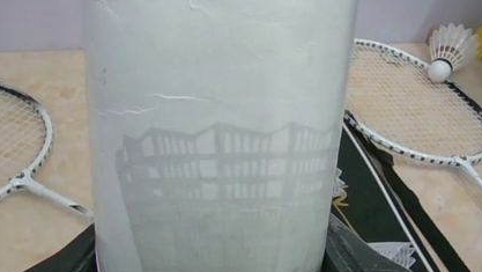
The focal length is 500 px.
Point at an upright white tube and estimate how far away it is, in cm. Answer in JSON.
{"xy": [222, 110], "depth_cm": 8.2}
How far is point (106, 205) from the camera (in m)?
0.10
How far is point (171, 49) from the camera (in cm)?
8.0
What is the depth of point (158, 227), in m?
0.09
